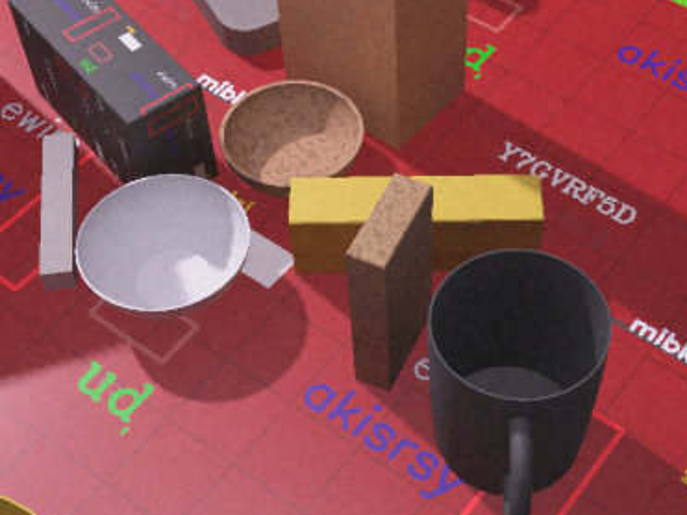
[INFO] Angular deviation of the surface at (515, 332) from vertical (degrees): 3
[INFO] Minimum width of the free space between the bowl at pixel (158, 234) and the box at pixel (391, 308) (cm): 7.5
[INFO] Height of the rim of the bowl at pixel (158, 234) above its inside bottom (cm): 3.6
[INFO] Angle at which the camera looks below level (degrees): 53
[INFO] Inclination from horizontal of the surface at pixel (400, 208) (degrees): 0
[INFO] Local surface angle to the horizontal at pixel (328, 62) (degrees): 90
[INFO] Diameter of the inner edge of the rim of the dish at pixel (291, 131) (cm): 8.0
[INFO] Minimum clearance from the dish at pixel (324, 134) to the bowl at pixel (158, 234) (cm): 2.2
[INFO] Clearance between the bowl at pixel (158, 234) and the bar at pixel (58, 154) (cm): 1.6
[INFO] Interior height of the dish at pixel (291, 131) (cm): 2.6
